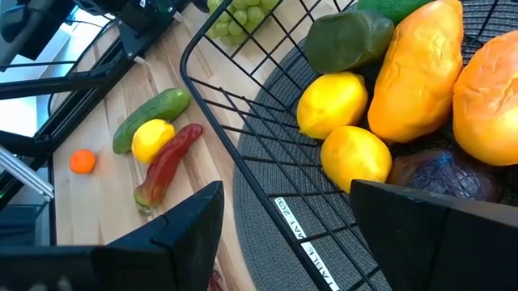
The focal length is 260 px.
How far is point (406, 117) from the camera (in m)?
0.188
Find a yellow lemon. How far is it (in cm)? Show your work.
Pixel: (333, 99)
Edges: (297, 119), (364, 87)
Apparent size = sqrt((364 - 297)^2 + (119 - 87)^2) = 74 px
Real size ≈ 6.3 cm
Distance = focal length * real size / apparent size = 260 * 6.3 / 74 = 22.1 cm
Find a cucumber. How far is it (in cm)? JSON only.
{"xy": [167, 104], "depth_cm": 35.4}
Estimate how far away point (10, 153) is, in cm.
49.7
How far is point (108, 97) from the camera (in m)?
0.501
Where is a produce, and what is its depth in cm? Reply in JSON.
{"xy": [486, 85], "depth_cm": 14.8}
